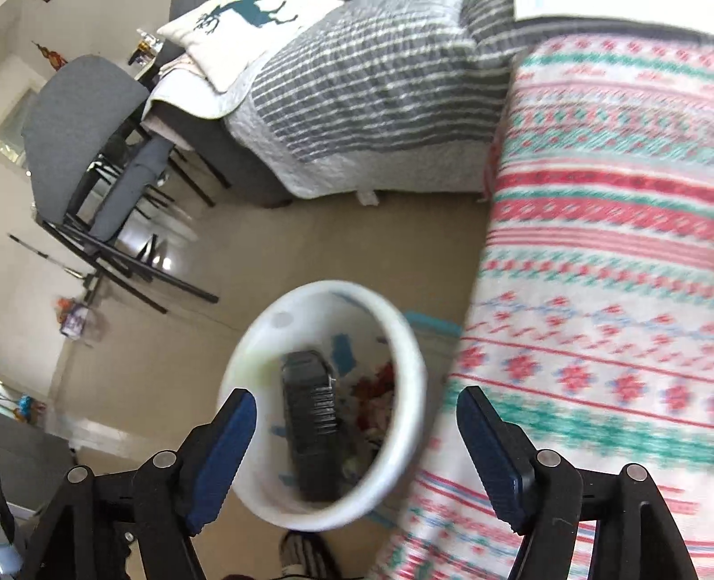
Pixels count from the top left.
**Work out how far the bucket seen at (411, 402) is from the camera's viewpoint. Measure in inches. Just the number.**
5.9

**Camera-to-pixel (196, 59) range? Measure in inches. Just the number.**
19.3

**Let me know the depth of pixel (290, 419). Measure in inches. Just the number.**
9.6

